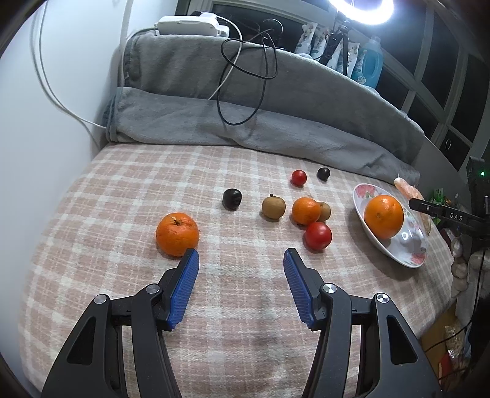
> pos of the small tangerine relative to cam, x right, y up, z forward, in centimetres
(7.7, -1.0, 21.4)
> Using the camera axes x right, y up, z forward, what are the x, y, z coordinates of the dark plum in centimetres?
(-1.0, 0.4, 21.9)
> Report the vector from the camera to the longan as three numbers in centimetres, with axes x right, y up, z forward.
(3.8, -0.6, 21.4)
